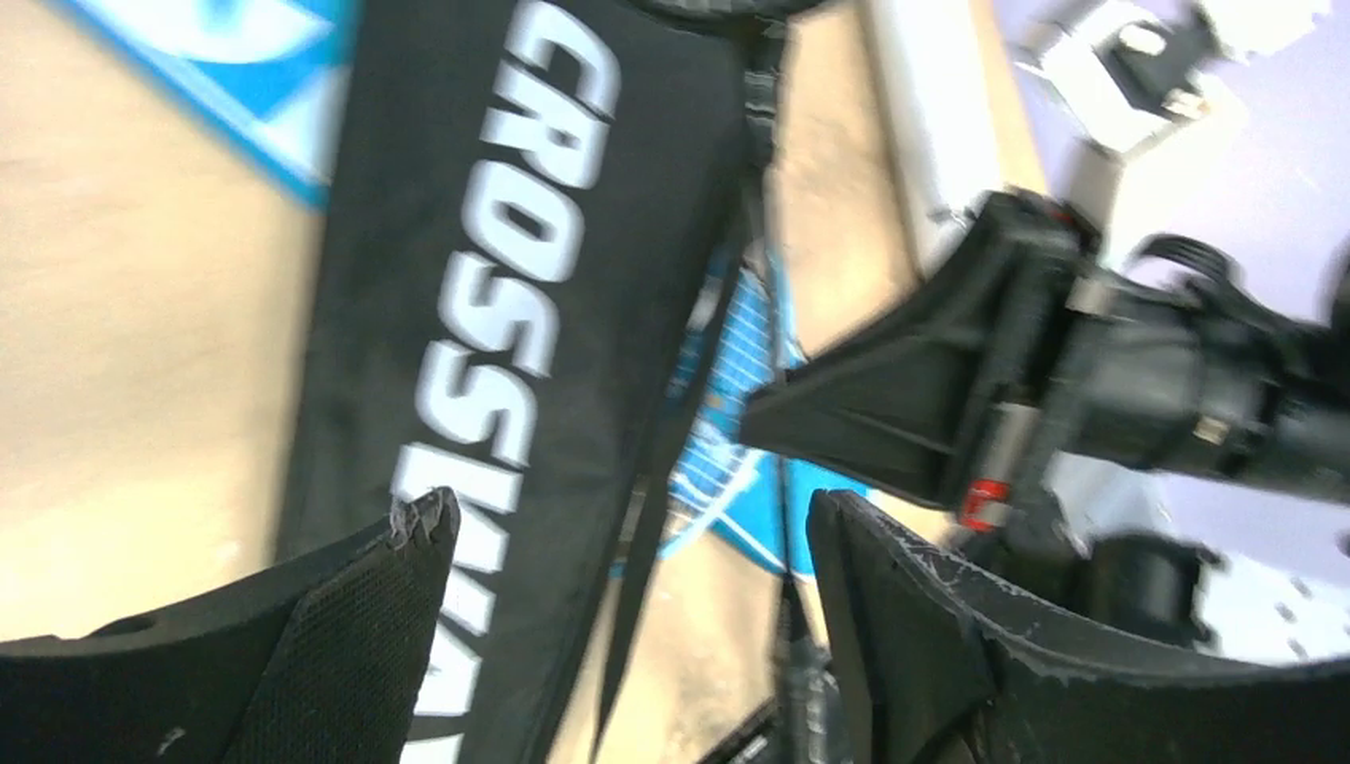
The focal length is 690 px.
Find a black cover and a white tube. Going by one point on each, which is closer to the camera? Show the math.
Black cover: at (494, 338), depth ~ 30.8 cm
White tube: at (925, 43), depth ~ 47.4 cm
Depths: 30.8 < 47.4
Closer to the camera: black cover
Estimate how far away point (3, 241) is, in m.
0.246
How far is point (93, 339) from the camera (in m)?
0.258
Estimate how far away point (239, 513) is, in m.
0.278
